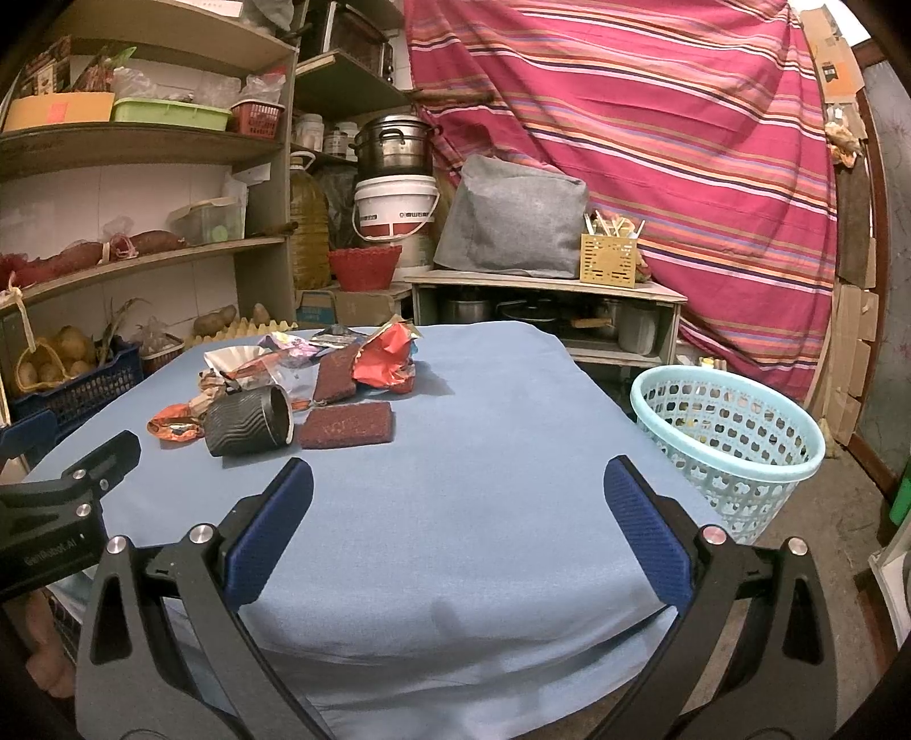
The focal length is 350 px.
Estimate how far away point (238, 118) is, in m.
0.627
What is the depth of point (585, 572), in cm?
16.4
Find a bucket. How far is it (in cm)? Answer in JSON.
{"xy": [397, 206], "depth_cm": 107.9}
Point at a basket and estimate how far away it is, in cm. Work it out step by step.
Location: (368, 268)
Endpoints: (332, 272), (395, 267)
Apparent span = √((395 − 332)² + (272 − 267)²) = 63 px
Actual span ≈ 18.6 cm
Distance from the camera = focal length × actual span / apparent span = 350 × 18.6 / 63 = 103.3 cm
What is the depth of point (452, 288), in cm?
109.2
